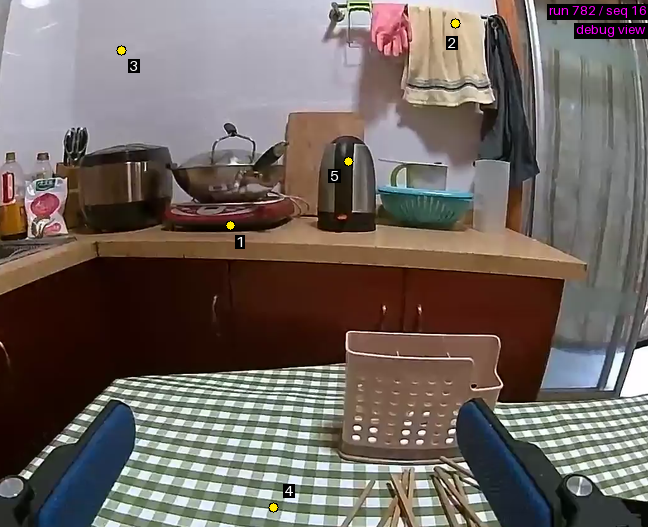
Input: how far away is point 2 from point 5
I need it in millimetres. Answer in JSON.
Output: {"result_mm": 707}
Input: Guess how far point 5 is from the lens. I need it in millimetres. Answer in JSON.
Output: {"result_mm": 887}
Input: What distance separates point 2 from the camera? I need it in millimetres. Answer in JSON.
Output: {"result_mm": 1065}
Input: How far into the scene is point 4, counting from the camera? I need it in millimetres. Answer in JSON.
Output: {"result_mm": 345}
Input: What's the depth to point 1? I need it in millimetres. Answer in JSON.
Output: {"result_mm": 916}
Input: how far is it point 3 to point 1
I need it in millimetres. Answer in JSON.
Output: {"result_mm": 1068}
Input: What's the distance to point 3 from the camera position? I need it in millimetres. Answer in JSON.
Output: {"result_mm": 1280}
